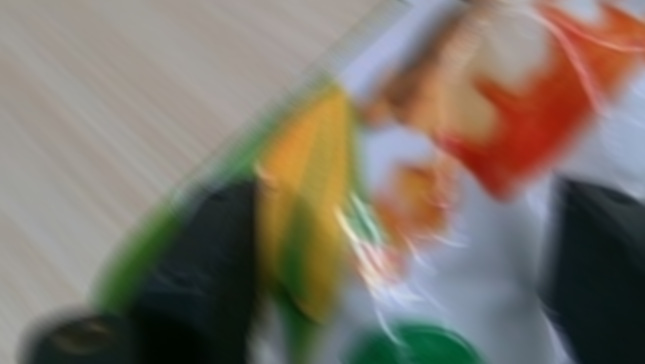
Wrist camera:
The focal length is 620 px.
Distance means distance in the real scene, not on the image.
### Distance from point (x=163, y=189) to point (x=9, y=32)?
In the real scene, point (x=9, y=32) and point (x=163, y=189) are separated by 0.080 m, point to point.

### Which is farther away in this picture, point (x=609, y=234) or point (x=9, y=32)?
Ranking point (x=609, y=234) and point (x=9, y=32) by depth, the farther comes out as point (x=9, y=32).

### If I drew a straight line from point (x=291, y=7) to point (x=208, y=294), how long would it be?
The distance from point (x=291, y=7) to point (x=208, y=294) is 0.129 m.

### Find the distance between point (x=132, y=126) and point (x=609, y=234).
From point (x=132, y=126) to point (x=609, y=234) it is 0.134 m.

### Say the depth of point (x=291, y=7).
From the viewpoint of this photo, point (x=291, y=7) is 0.182 m away.

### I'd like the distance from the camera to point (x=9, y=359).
Point (x=9, y=359) lies at roughly 0.155 m from the camera.

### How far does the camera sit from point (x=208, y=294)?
From where the picture was taken, point (x=208, y=294) is about 0.070 m away.

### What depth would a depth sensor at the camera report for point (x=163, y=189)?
The camera sees point (x=163, y=189) at a depth of 0.166 m.

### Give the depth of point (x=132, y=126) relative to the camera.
Point (x=132, y=126) sits 0.175 m from the camera.

